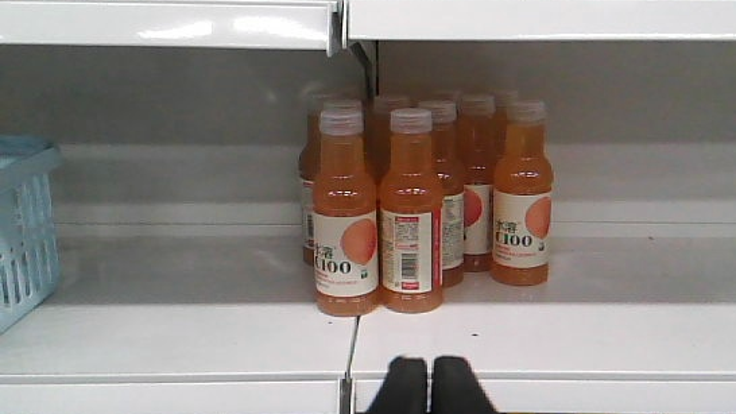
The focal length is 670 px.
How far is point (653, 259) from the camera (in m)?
0.803
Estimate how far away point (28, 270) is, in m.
0.646
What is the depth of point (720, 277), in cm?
75.7
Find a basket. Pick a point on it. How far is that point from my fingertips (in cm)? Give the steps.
Where the fingertips would meet: at (429, 406), depth: about 12.0 cm
Basket: at (28, 239), depth: about 64.2 cm
Forward = object depth - fingertip depth = 64.2 - 12.0 = 52.2 cm
Right of the fingertips: about -38.0 cm
Down from the fingertips: about -3.0 cm
Distance = sqrt(forward^2 + right^2 + down^2) = sqrt(52.2^2 + (-38.0)^2 + (-3.0)^2) = 64.6 cm
